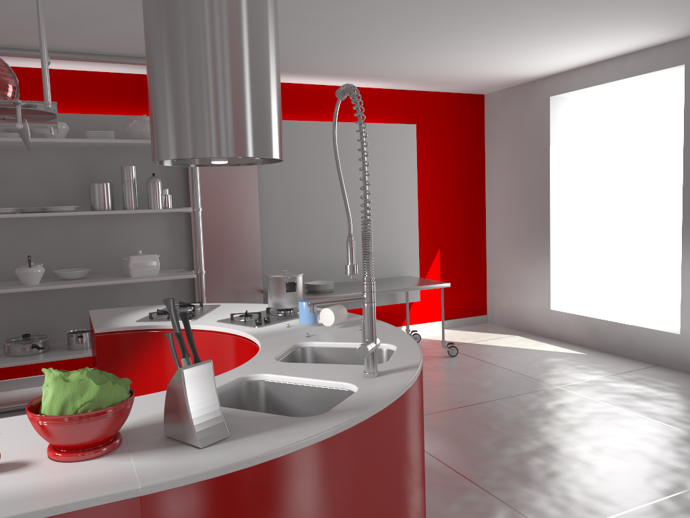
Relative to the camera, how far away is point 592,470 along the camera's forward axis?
10.2ft

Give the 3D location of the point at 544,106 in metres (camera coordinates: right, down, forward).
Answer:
(1.98, -1.51, 5.91)

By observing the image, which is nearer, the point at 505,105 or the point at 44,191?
the point at 44,191

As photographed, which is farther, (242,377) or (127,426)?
(242,377)

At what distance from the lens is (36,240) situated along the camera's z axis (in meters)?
4.63

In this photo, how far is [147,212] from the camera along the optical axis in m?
4.42

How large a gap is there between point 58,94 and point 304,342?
3.74m

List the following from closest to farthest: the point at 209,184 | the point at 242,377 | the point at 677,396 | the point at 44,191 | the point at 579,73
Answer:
1. the point at 242,377
2. the point at 677,396
3. the point at 44,191
4. the point at 209,184
5. the point at 579,73

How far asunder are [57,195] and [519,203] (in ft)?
14.5

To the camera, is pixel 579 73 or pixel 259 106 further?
pixel 579 73

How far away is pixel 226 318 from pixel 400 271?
11.0 ft

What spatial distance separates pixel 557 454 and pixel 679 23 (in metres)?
3.09

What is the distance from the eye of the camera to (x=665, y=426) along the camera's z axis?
3663 millimetres

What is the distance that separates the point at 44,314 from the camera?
469cm

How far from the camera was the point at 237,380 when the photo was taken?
1901mm

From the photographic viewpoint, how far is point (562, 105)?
5918mm

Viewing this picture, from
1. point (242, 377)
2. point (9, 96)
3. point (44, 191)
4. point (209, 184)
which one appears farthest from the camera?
point (209, 184)

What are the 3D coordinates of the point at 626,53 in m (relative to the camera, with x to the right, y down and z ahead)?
(2.36, -1.72, 5.01)

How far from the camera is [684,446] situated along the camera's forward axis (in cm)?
337

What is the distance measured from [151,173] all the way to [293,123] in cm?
134

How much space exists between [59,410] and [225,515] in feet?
1.38

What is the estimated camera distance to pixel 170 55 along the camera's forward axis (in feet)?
8.77

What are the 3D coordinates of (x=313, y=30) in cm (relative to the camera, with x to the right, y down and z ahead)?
(-21, -155, 404)
